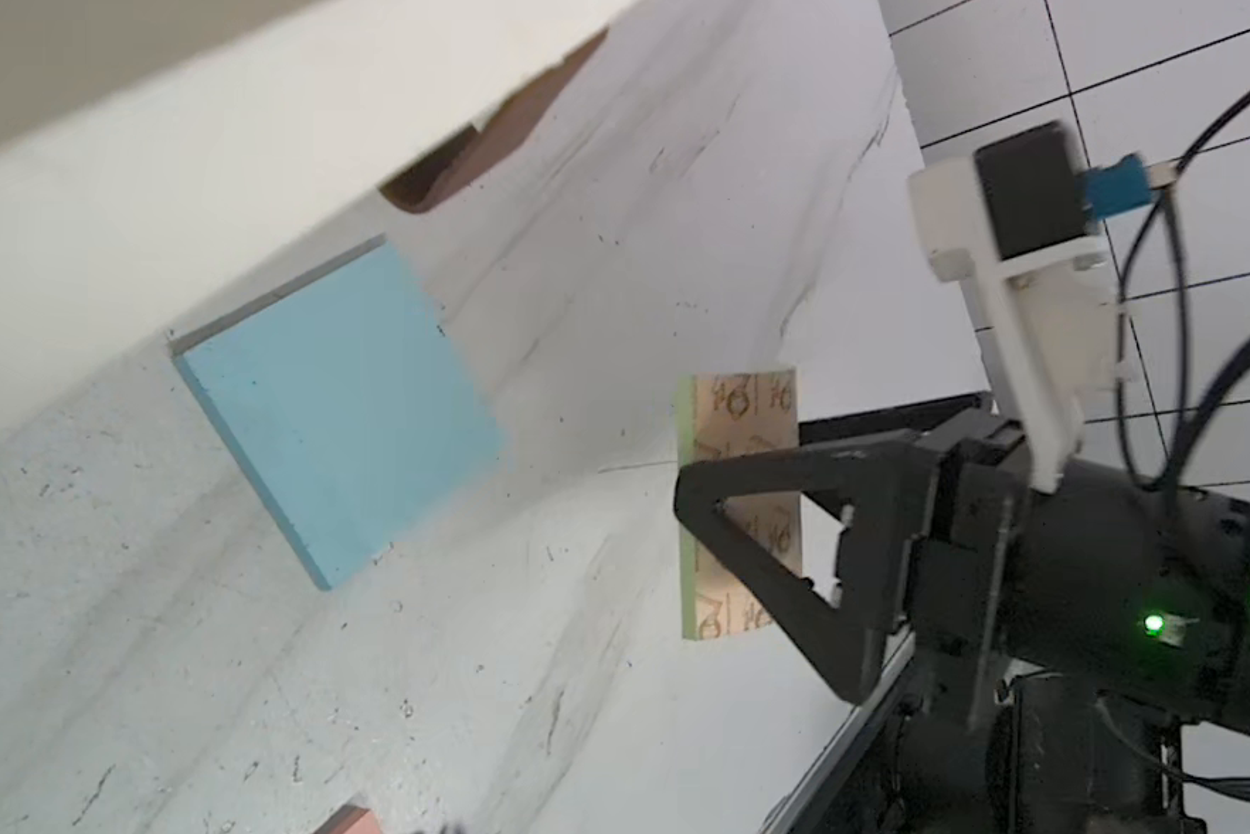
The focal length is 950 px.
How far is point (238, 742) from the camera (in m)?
0.26
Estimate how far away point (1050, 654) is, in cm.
25.0
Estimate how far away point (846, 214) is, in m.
0.57
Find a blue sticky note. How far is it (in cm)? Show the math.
Location: (330, 382)
Opposite edges: (278, 293), (421, 518)
Size in the image = sqrt((421 - 278)^2 + (518 - 293)^2) = 267 px
Real size ≈ 8.1 cm
Distance from the camera = focal length * real size / size in the image = 950 * 8.1 / 267 = 28.8 cm
